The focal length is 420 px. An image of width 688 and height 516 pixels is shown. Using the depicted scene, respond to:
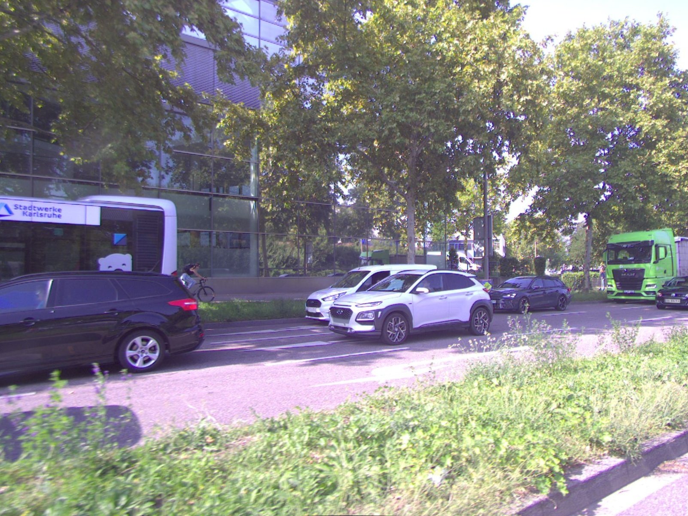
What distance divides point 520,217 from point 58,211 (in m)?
25.2

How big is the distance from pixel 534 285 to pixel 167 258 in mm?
13698

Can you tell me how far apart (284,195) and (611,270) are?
17.7 metres

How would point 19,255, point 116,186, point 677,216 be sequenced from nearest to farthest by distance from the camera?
1. point 19,255
2. point 116,186
3. point 677,216

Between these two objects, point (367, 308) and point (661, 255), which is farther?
point (661, 255)

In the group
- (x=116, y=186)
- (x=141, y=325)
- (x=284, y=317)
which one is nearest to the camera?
(x=141, y=325)

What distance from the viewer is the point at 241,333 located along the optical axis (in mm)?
10369

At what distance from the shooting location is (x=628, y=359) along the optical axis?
545 centimetres

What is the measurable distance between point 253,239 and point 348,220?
668 inches

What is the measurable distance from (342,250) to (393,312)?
62.1 m

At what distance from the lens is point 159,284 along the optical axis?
21.6 feet

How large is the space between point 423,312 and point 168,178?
78.6 ft

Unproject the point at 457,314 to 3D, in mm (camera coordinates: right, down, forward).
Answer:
(2638, 1255, 9750)

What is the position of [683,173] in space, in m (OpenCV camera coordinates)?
(17.35, -4.13, 21.23)

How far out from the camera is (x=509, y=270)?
121 feet

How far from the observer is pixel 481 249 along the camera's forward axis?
66.3 feet

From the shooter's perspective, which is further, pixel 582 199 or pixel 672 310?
pixel 582 199

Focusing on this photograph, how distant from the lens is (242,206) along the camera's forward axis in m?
32.9

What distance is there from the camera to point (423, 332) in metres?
10.1

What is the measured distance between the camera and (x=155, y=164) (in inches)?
504

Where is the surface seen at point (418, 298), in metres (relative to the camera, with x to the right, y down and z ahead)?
(1.60, 0.84, 9.09)

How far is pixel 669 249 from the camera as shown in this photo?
22418 millimetres

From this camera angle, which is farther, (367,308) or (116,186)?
(116,186)
